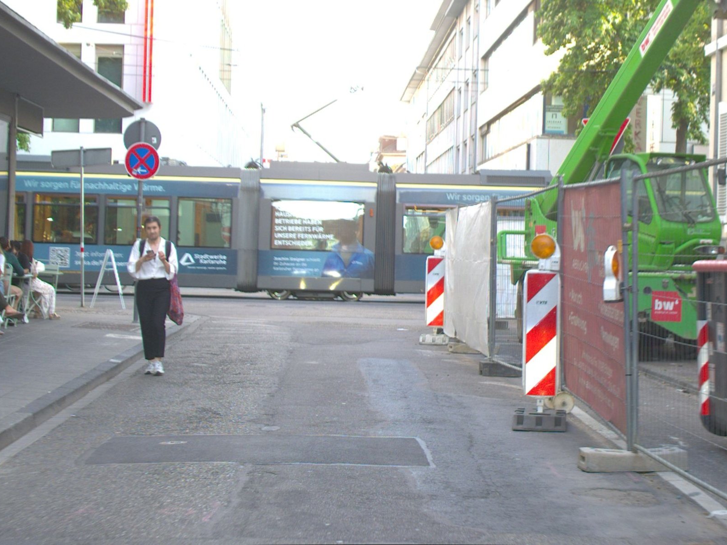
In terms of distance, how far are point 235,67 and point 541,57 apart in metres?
18.3

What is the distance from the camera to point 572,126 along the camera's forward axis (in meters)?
50.3

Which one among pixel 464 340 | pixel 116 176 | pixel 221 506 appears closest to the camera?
pixel 221 506

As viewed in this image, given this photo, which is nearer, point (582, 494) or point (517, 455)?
point (582, 494)

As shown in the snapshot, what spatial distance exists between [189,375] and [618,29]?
28.2m

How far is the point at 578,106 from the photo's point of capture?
5029cm

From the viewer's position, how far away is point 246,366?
1792 cm

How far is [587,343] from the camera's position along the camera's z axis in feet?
43.1

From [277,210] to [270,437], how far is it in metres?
27.7

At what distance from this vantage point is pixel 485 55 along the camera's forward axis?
75.3 meters

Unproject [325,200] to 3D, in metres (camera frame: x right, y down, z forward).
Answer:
(-0.95, -1.78, 38.97)

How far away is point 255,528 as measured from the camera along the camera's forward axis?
26.5 feet

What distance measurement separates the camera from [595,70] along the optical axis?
45527 mm

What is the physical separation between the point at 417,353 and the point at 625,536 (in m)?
12.2

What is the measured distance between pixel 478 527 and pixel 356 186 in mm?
30852

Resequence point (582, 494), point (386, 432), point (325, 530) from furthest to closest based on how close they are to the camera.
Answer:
point (386, 432), point (582, 494), point (325, 530)

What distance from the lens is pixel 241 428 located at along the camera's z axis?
12.1m

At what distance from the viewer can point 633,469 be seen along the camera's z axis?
1019cm

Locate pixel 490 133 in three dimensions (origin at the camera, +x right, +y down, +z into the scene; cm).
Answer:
(568, -618, 6975)

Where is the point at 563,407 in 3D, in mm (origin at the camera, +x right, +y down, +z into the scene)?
(1784, 1192, 13858)

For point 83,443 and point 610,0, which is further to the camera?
point 610,0

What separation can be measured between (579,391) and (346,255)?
85.0 feet

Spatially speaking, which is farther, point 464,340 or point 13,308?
point 464,340
